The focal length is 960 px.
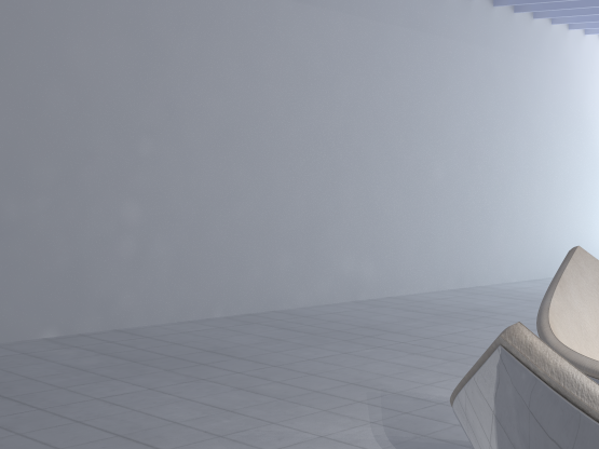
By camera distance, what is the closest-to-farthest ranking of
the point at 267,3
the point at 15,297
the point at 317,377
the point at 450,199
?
the point at 317,377
the point at 15,297
the point at 267,3
the point at 450,199

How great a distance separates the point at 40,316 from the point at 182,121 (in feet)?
4.81

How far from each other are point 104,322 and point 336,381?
1735 millimetres

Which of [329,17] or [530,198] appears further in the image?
[530,198]

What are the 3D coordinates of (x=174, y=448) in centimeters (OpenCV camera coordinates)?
(-43, 78, 332)

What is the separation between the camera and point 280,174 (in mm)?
6564

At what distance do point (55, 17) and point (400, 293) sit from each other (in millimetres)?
3588

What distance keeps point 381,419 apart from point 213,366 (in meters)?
1.19

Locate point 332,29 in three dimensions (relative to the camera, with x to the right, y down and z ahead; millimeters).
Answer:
(241, -1369, 6856)

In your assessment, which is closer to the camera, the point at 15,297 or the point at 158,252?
the point at 15,297

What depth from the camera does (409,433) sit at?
11.8 feet

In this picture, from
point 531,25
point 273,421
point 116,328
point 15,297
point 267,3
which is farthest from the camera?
point 531,25

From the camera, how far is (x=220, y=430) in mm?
3568

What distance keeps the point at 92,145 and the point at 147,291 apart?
36.9 inches

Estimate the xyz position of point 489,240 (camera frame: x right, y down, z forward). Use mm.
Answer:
(1723, 140, 8594)

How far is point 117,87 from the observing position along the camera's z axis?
557 centimetres

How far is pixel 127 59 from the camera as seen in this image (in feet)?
18.4

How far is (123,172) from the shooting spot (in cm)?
563

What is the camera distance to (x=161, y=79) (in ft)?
19.0

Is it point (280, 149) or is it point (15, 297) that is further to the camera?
point (280, 149)

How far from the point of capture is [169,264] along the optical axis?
592 cm

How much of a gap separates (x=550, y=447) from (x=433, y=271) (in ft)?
21.4

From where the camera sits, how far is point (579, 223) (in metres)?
9.87
